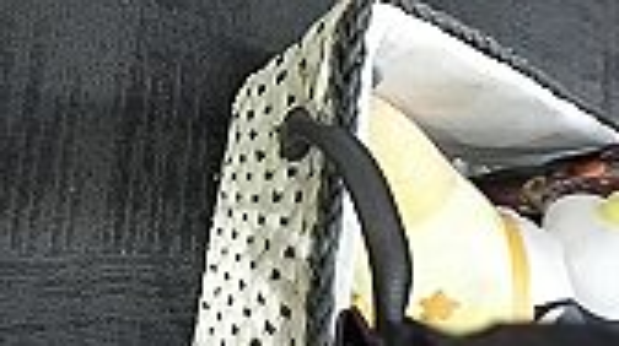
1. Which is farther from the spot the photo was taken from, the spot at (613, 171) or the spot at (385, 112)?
spot at (613, 171)
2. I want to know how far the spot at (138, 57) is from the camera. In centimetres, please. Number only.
26.5
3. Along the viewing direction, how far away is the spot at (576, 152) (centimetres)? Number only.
32.2
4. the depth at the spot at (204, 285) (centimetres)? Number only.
26.3
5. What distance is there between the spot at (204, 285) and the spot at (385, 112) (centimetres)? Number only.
19.2
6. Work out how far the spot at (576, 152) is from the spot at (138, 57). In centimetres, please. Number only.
41.2
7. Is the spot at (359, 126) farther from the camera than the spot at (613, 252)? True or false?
false
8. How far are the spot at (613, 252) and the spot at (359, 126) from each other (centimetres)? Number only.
17.7
